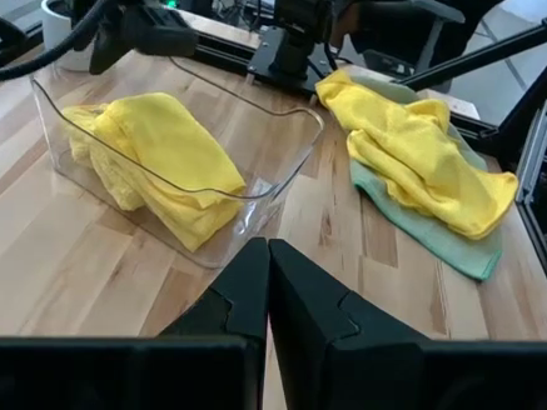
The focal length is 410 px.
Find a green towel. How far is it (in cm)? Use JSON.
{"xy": [472, 255], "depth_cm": 45.2}
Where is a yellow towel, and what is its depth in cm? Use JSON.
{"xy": [402, 145], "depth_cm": 50.4}
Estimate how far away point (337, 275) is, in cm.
39.6
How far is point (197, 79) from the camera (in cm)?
61.5
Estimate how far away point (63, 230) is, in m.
0.36
